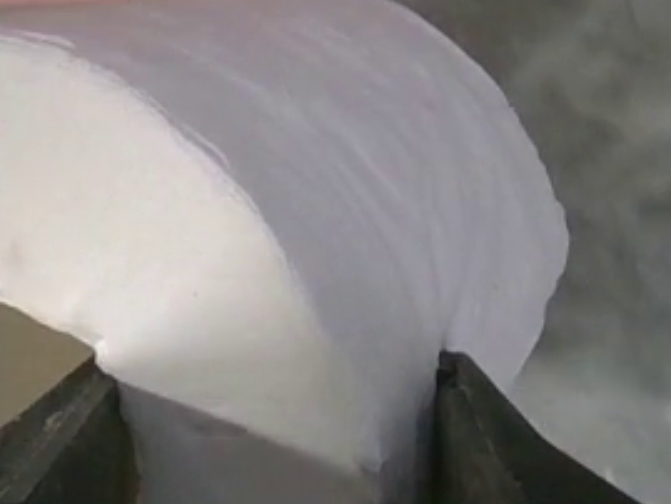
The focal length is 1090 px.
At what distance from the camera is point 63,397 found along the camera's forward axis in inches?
4.74

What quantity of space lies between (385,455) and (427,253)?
0.03 meters

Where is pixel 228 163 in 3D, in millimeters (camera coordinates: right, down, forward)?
(-12, -10, 117)

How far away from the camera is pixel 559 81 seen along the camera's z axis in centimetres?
25.1

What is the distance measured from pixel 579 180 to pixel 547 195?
0.03 metres

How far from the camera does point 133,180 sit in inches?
4.66

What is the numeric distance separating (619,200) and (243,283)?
15.2 centimetres

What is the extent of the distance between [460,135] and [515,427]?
7.8 centimetres

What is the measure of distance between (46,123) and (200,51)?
0.079 feet

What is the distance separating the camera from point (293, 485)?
0.405 feet

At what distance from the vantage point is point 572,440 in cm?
26.3

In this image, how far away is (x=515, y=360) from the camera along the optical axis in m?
0.20

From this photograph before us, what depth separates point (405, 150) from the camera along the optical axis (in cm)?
15.5

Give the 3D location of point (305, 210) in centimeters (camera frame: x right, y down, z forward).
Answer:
(-0.3, -0.5, 12.3)

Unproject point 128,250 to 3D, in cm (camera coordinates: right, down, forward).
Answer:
(-2.3, 0.0, 12.1)

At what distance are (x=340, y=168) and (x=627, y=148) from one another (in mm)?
131

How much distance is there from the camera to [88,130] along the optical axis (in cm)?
11.8

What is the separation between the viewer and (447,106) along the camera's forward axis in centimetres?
18.3
